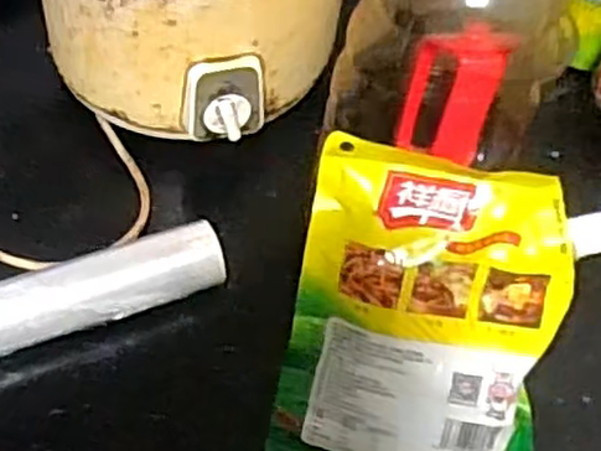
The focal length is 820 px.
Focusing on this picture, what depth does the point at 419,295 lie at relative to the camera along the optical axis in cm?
47.2

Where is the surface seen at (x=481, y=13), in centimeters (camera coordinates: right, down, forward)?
(8.1, -9.9, 41.3)

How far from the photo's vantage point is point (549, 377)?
1.844ft

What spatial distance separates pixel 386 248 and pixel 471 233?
4.5 cm

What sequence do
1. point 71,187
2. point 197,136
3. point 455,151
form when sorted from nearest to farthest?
point 455,151, point 197,136, point 71,187

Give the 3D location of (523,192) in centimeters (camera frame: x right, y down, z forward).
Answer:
(11.3, -1.7, 46.5)

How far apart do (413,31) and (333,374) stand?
0.641 ft

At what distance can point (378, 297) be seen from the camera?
468 millimetres

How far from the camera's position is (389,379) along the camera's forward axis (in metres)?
0.48

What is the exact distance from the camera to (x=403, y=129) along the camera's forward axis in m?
0.47

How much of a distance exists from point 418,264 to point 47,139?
1.559 feet

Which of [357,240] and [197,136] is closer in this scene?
[357,240]

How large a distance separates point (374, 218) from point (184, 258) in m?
0.14

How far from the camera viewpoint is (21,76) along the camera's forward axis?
767 millimetres

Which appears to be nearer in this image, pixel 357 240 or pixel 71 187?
pixel 357 240

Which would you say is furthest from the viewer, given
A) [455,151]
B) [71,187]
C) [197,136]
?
[71,187]

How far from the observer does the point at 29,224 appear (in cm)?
80.2

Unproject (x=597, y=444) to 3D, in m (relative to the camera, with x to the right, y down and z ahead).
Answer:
(0.177, 0.135, 0.548)

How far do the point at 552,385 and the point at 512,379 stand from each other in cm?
9.2

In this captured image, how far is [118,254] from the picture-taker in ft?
1.74

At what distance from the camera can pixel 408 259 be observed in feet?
1.53

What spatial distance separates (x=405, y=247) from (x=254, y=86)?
0.585ft
